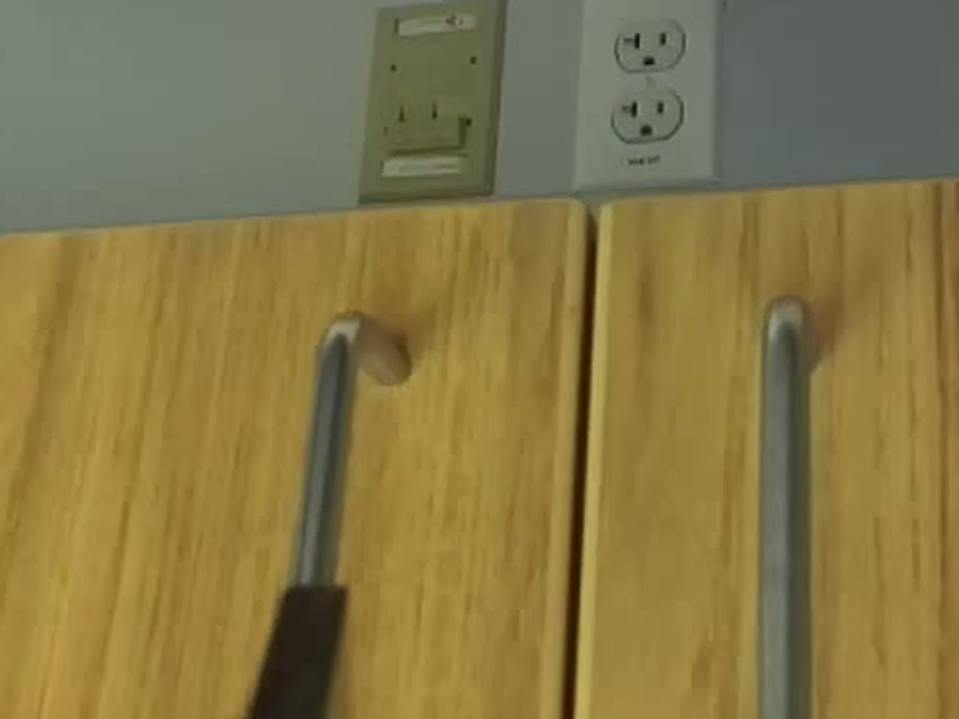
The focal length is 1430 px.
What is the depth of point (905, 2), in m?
0.67
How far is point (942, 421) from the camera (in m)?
0.25
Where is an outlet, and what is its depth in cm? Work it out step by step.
Location: (646, 115)
Edges: (579, 86), (716, 86)
Apparent size = 716 − 579 = 137 px
Actual size ≈ 6.6 cm
Depth = focal length × actual size / apparent size = 1430 × 6.6 / 137 = 68.9 cm
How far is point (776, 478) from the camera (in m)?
0.22
